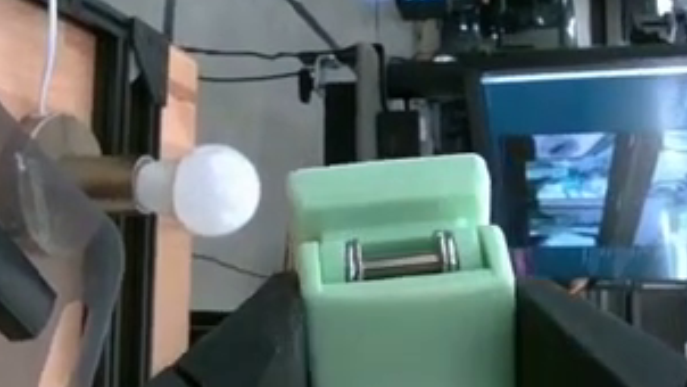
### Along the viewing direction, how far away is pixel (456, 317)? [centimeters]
Around 9.6 centimeters.

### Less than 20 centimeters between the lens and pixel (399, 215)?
yes

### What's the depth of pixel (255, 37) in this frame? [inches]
Somewhere near 132.7 inches.

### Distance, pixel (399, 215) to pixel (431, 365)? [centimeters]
Around 2.1 centimeters, point to point.

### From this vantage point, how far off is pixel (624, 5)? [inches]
It's roughly 193.2 inches from the lens.

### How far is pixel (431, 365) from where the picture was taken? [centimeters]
Pixel (431, 365) sits about 9.8 centimeters away.

